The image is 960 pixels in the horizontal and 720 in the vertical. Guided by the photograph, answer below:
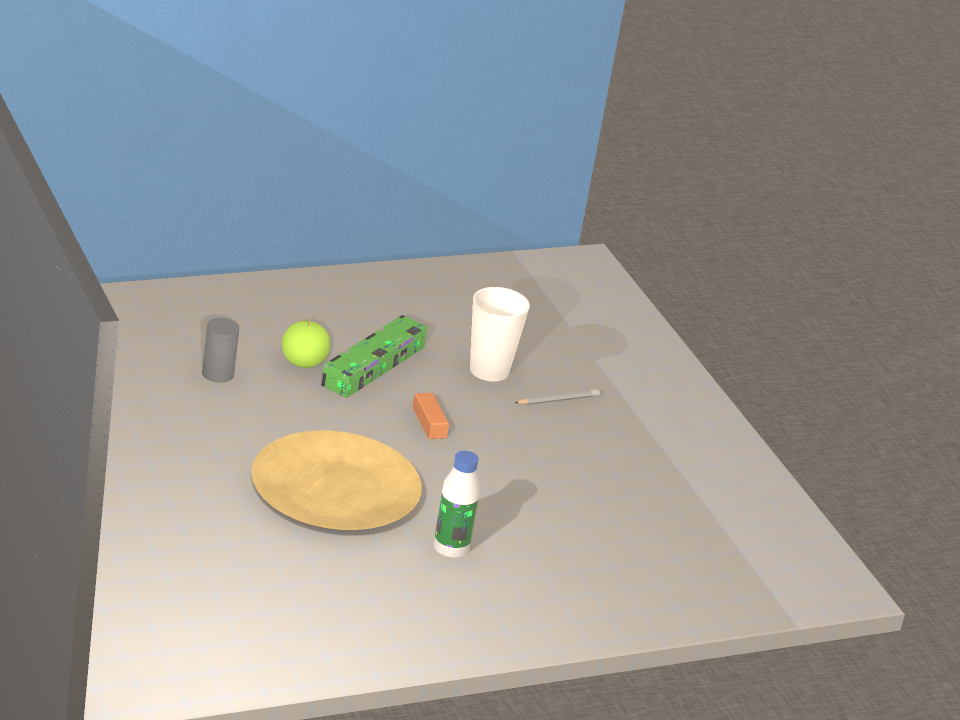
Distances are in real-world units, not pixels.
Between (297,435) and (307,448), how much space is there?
0.023 meters

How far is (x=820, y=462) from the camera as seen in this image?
16.125 feet

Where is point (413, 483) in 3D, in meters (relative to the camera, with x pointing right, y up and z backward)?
(-0.086, -0.161, -3.528)

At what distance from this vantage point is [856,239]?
18.563 ft

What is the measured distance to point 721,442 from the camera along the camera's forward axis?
3.751 metres

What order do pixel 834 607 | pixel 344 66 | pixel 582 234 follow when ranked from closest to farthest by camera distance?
pixel 834 607, pixel 344 66, pixel 582 234

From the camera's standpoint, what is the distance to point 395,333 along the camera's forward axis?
12.458ft

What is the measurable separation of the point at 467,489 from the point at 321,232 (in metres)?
0.819

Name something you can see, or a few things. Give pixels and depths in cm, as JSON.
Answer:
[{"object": "cylinder", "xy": [220, 350], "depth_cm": 366.6}, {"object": "pencil", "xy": [560, 397], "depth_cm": 377.4}]

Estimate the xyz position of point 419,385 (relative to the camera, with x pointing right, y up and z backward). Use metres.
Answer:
(-0.084, -0.035, -3.761)

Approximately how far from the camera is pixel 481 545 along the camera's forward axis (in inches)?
136.35

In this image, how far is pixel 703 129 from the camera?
5988 mm

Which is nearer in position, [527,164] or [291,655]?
[291,655]

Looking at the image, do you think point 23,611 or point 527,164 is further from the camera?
point 527,164

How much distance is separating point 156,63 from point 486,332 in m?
0.603

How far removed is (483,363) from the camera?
3.781m

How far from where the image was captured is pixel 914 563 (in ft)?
15.379

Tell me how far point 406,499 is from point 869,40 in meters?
3.334
